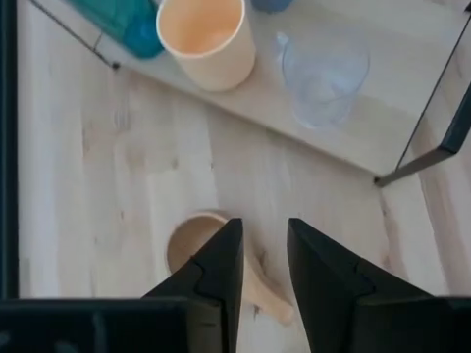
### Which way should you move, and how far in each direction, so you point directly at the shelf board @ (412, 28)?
17.5 cm to the right; 9.2 cm up.

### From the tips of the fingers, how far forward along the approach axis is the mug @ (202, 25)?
27.5 cm.

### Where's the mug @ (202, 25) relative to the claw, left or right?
Left.

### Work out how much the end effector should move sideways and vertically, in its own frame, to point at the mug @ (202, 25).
4.8 cm to the left; 9.4 cm up.

